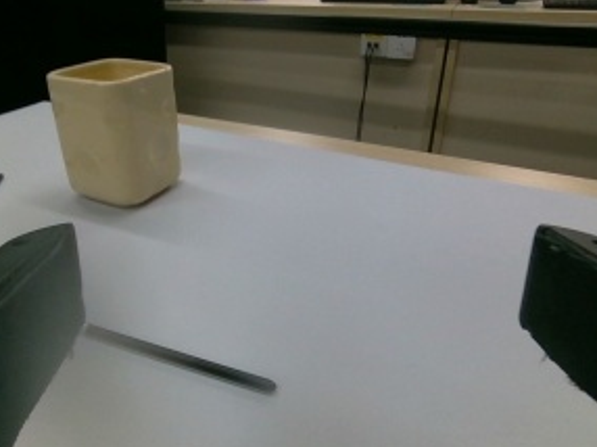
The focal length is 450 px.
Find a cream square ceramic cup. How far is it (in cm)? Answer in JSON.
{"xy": [111, 95], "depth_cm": 34.1}
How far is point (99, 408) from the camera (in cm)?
21.6
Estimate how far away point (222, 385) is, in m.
0.227
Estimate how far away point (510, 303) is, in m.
0.277
